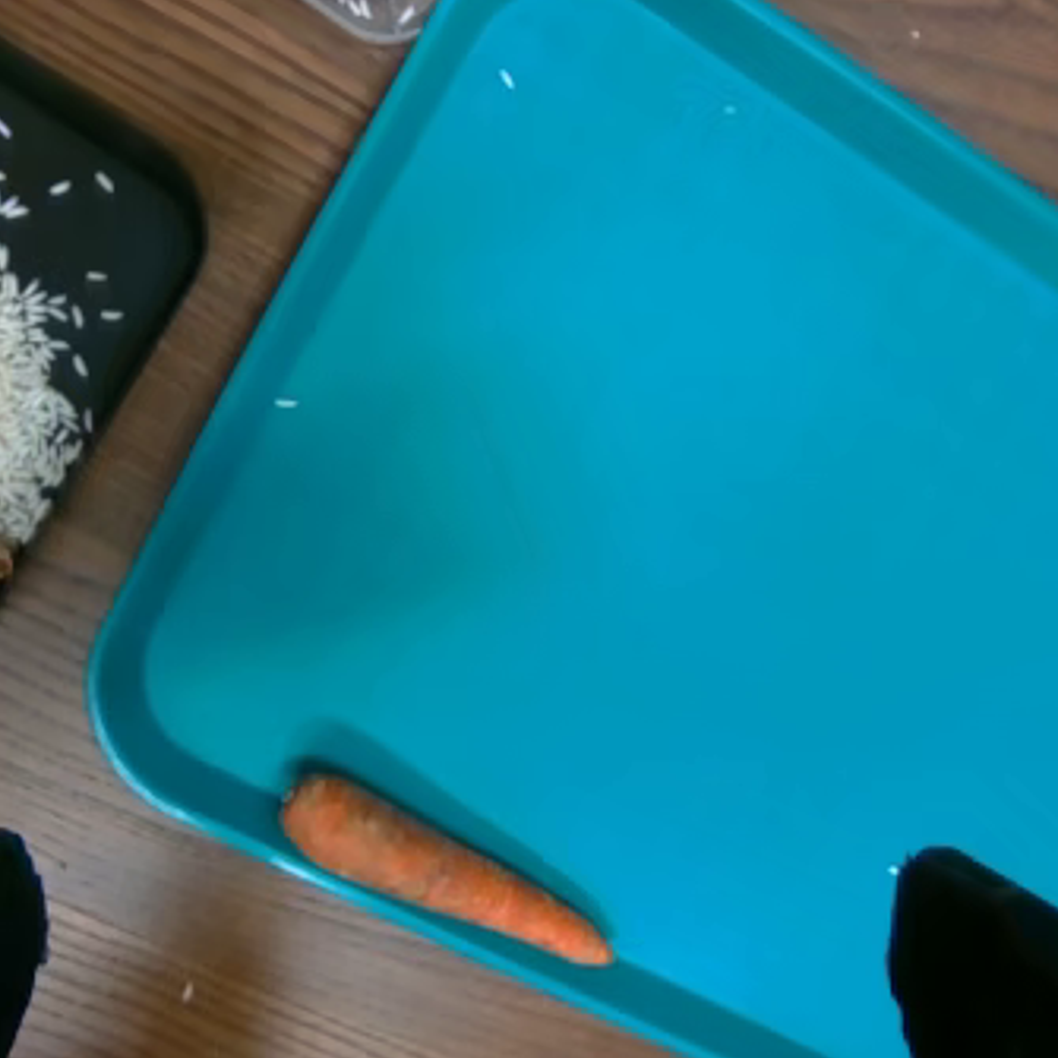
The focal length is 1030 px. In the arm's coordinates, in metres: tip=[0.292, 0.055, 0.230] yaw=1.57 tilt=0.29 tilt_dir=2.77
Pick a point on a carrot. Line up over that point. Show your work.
Carrot: pixel (352, 832)
Where the gripper would land: (385, 497)
Gap right in the picture ≈ -0.012 m
Gap up in the picture ≈ -0.100 m
Picture right, in the arm's axes = (cos(yaw), sin(yaw)) = (cos(1.57), sin(1.57)) = (0.001, 1.000)
Picture up, in the arm's axes = (-sin(yaw), cos(yaw)) = (-1.000, 0.001)
Move = gap right · picture right + gap up · picture up = -0.012 · (0.001, 1.000) + (-0.100) · (-1.000, 0.001) = (0.100, -0.012) m
Goal = tip + move = (0.292, 0.055) + (0.100, -0.012) = (0.392, 0.043) m
Distance to move = √(0.100² + (-0.012)²) = 0.101 m
Lined up before moving (within 0.02 m)? 0.101 ≥ 0.02, so no
